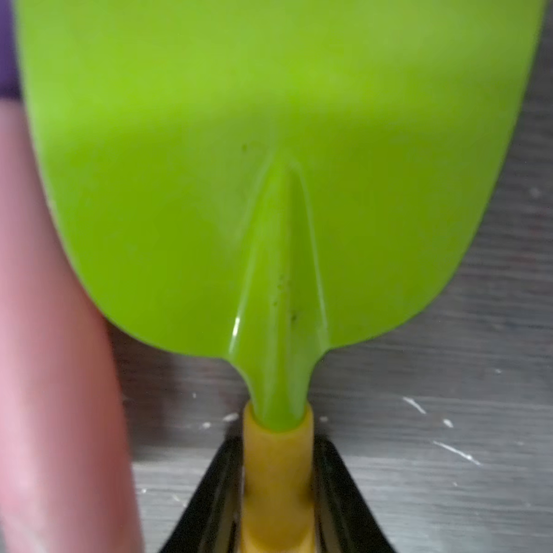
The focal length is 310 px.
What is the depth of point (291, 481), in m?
0.073
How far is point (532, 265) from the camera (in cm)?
6.7
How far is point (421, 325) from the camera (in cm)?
7.4
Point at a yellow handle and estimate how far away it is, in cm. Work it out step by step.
Pixel: (279, 502)
Edges: (244, 477), (311, 477)
Size in the image = 311 - 244 = 67 px
Real size ≈ 1.6 cm
Distance from the camera = focal length · real size / size in the image = 310 · 1.6 / 67 = 7.4 cm
